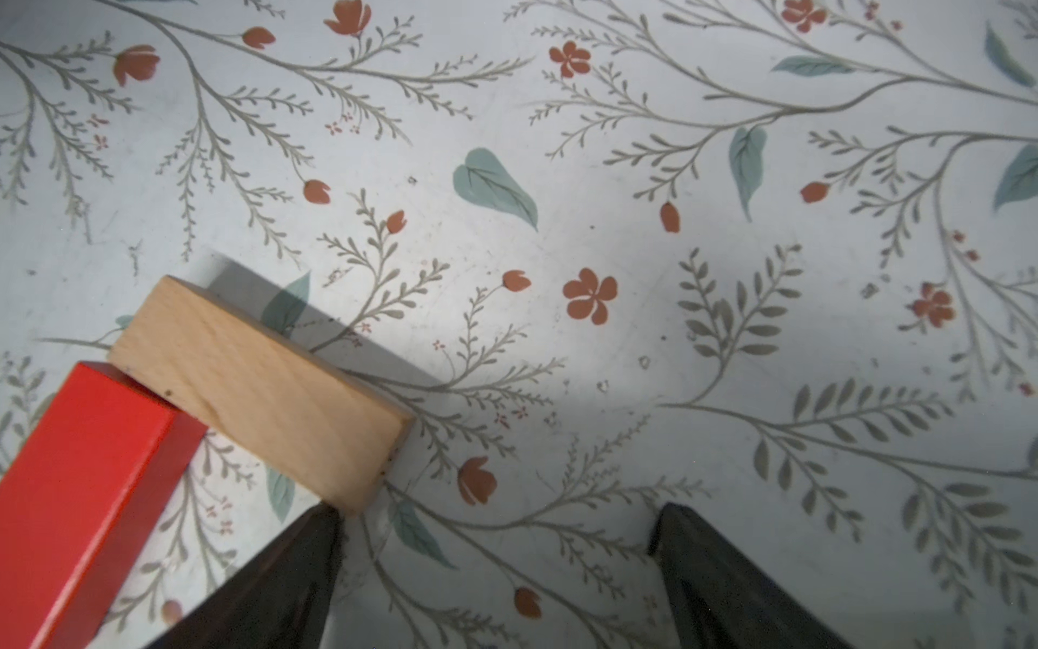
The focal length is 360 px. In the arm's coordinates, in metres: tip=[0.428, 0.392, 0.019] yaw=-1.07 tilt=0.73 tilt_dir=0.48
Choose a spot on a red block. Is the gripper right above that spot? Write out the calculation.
Red block: at (88, 483)
Going straight down, the gripper lands at: (505, 522)
Gap right in the picture ≈ -0.098 m
Gap up in the picture ≈ 0.010 m
Picture right, in the arm's axes = (cos(yaw), sin(yaw)) = (cos(-1.07), sin(-1.07)) = (0.480, -0.877)
Picture up, in the arm's axes = (-sin(yaw), cos(yaw)) = (0.877, 0.480)
Move = gap right * picture right + gap up * picture up = -0.098 * (0.480, -0.877) + 0.010 * (0.877, 0.480) = (-0.038, 0.091) m
Target = tip + move = (0.428, 0.392) + (-0.038, 0.091) = (0.390, 0.483) m
Distance to move = sqrt((-0.038)^2 + 0.091^2) = 0.099 m
Lined up (within 0.02 m)? 0.099 >= 0.02, so no
